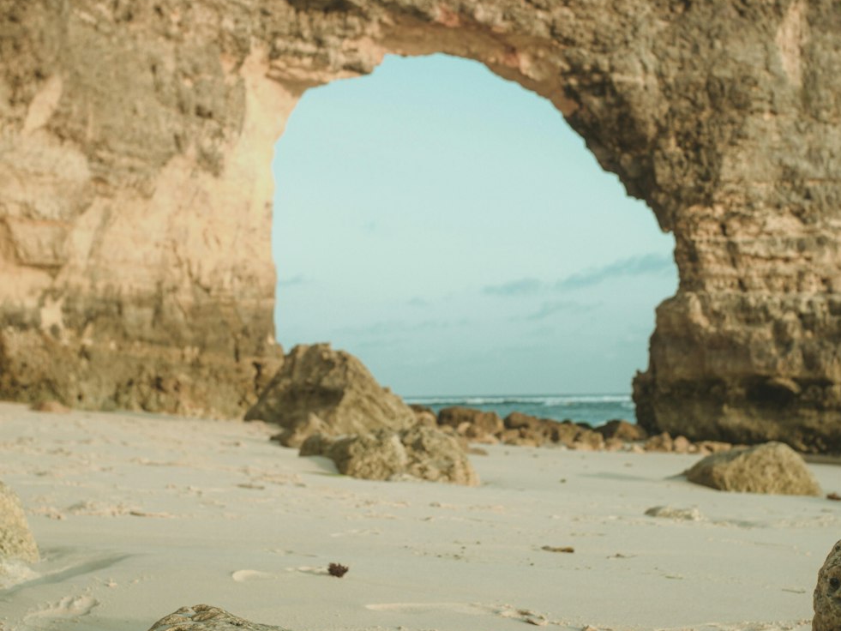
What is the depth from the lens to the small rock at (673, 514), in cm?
617.2
